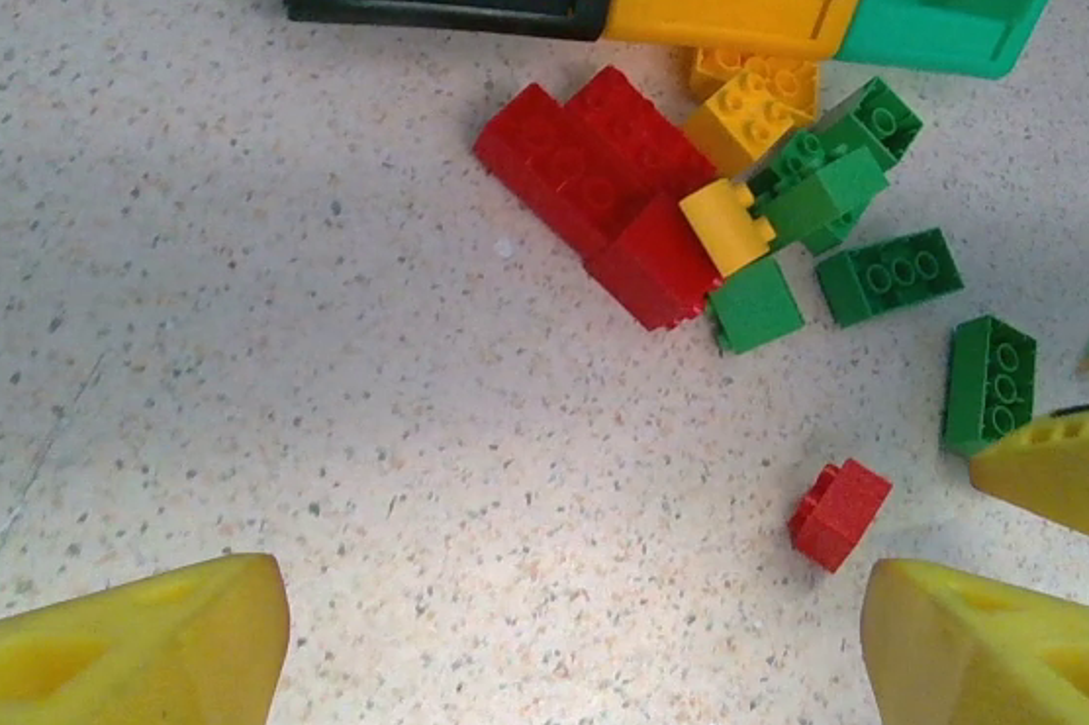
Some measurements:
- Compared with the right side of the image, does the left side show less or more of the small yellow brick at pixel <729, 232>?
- Less.
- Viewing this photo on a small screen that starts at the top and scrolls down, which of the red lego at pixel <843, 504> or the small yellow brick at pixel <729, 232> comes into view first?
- The small yellow brick.
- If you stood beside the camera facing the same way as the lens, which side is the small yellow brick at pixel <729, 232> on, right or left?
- Right.
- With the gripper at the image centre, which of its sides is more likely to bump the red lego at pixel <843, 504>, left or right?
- Right.
